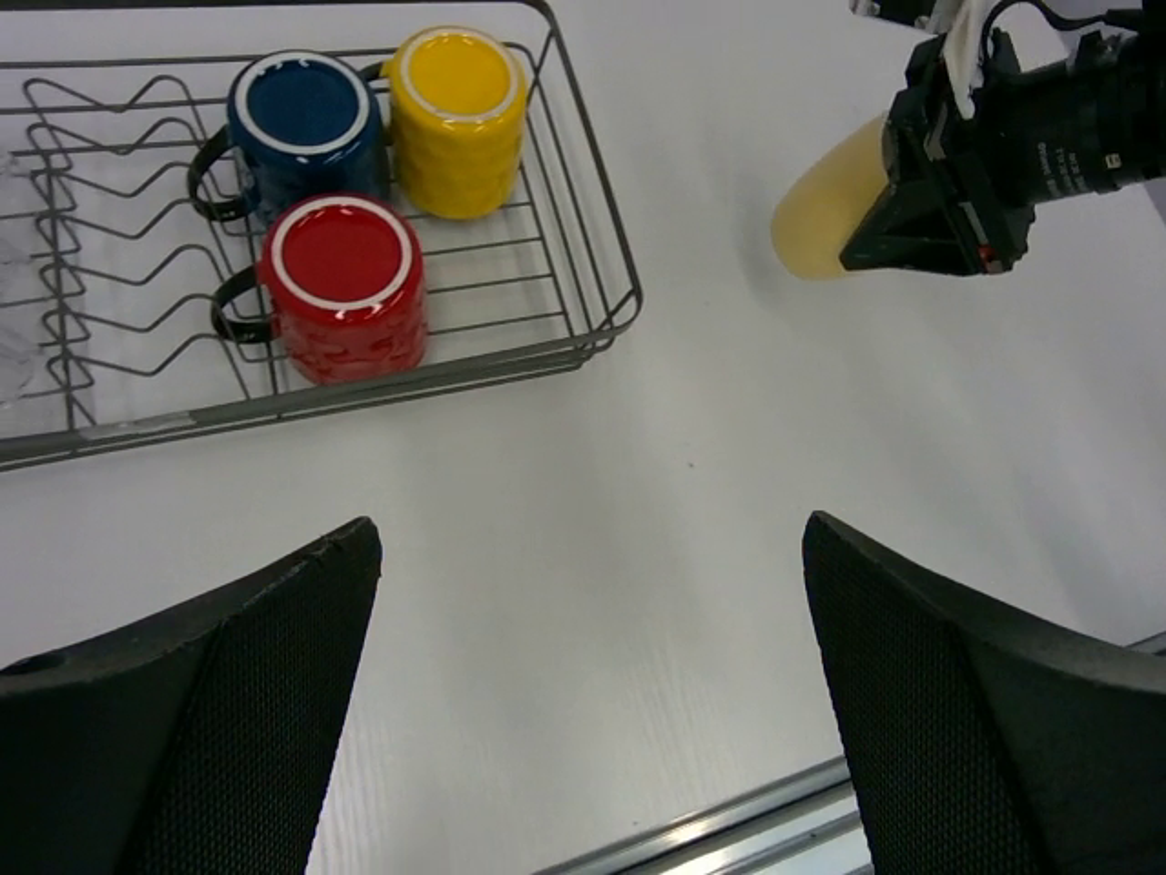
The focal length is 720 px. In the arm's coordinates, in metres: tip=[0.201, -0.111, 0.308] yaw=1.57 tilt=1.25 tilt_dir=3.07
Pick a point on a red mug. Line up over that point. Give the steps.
Red mug: at (341, 274)
Going straight down, the gripper lands at: (489, 649)
Error right in the image ≈ -0.092 m
Error up in the image ≈ 0.175 m
Image right, in the arm's axes = (cos(yaw), sin(yaw)) = (cos(1.57), sin(1.57)) = (0.001, 1.000)
Image up, in the arm's axes = (-sin(yaw), cos(yaw)) = (-1.000, 0.001)
Move = error right × image right + error up × image up = -0.092 × (0.001, 1.000) + 0.175 × (-1.000, 0.001) = (-0.175, -0.092) m
Goal = tip + move = (0.201, -0.111) + (-0.175, -0.092) = (0.026, -0.203) m
Distance to move = √((-0.175)² + (-0.092)²) = 0.198 m
Lined up before moving (within 0.02 m)? 0.198 ≥ 0.02, so no
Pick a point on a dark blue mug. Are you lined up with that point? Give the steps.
Dark blue mug: at (305, 128)
Going straight down, the gripper lands at: (489, 649)
Error right in the image ≈ -0.122 m
Error up in the image ≈ 0.265 m
Image right, in the arm's axes = (cos(yaw), sin(yaw)) = (cos(1.57), sin(1.57)) = (0.001, 1.000)
Image up, in the arm's axes = (-sin(yaw), cos(yaw)) = (-1.000, 0.001)
Move = error right × image right + error up × image up = -0.122 × (0.001, 1.000) + 0.265 × (-1.000, 0.001) = (-0.265, -0.122) m
Goal = tip + move = (0.201, -0.111) + (-0.265, -0.122) = (-0.064, -0.233) m
Distance to move = √((-0.265)² + (-0.122)²) = 0.292 m
Lined up (within 0.02 m)? 0.292 ≥ 0.02, so no
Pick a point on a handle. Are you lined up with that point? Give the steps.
Handle: at (215, 210)
Going straight down, the gripper lands at: (489, 649)
Error right in the image ≈ -0.184 m
Error up in the image ≈ 0.253 m
Image right, in the arm's axes = (cos(yaw), sin(yaw)) = (cos(1.57), sin(1.57)) = (0.001, 1.000)
Image up, in the arm's axes = (-sin(yaw), cos(yaw)) = (-1.000, 0.001)
Move = error right × image right + error up × image up = -0.184 × (0.001, 1.000) + 0.253 × (-1.000, 0.001) = (-0.253, -0.184) m
Goal = tip + move = (0.201, -0.111) + (-0.253, -0.184) = (-0.052, -0.295) m
Distance to move = √((-0.253)² + (-0.184)²) = 0.313 m
Lined up (within 0.02 m)? 0.313 ≥ 0.02, so no
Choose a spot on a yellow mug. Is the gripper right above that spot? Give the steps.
Yellow mug: at (456, 81)
Going straight down, the gripper lands at: (489, 649)
Error right in the image ≈ -0.043 m
Error up in the image ≈ 0.316 m
Image right, in the arm's axes = (cos(yaw), sin(yaw)) = (cos(1.57), sin(1.57)) = (0.001, 1.000)
Image up, in the arm's axes = (-sin(yaw), cos(yaw)) = (-1.000, 0.001)
Move = error right × image right + error up × image up = -0.043 × (0.001, 1.000) + 0.316 × (-1.000, 0.001) = (-0.316, -0.043) m
Goal = tip + move = (0.201, -0.111) + (-0.316, -0.043) = (-0.115, -0.154) m
Distance to move = √((-0.316)² + (-0.043)²) = 0.319 m
Lined up (within 0.02 m)? 0.319 ≥ 0.02, so no
